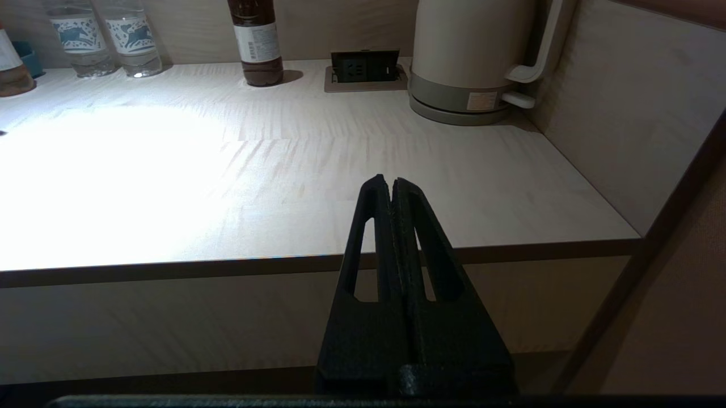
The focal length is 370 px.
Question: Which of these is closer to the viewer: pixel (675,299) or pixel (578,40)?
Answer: pixel (675,299)

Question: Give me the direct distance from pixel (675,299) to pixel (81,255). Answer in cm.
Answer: approx. 47.8 cm

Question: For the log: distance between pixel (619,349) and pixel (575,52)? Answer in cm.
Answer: approx. 29.7 cm

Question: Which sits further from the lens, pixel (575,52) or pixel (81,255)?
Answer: pixel (575,52)

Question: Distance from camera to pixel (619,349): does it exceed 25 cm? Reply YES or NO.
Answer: YES

